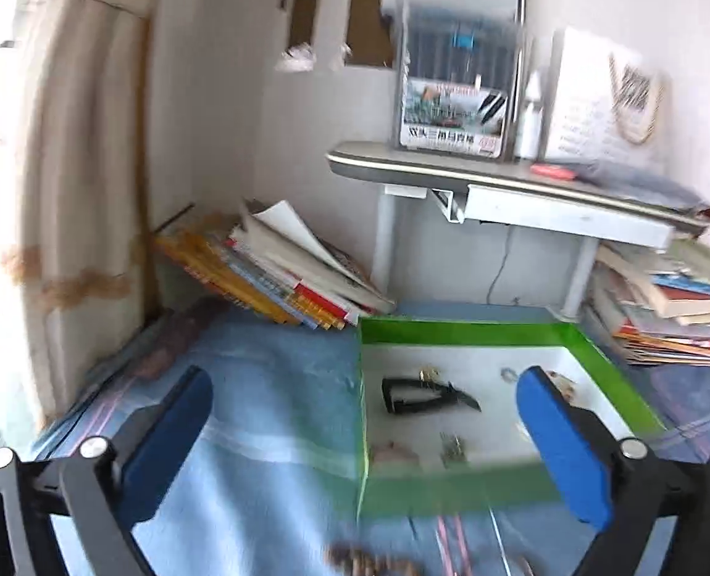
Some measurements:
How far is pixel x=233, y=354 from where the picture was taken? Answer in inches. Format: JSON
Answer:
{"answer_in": 17.2}
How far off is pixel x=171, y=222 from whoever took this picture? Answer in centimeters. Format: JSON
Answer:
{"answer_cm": 47.7}
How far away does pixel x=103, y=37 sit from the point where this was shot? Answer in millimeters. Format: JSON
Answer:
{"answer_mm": 209}
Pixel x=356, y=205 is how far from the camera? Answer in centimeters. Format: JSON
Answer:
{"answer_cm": 58.9}
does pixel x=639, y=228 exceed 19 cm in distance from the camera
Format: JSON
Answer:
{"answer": true}
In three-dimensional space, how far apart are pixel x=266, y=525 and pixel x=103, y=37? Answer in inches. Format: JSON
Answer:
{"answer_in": 16.1}
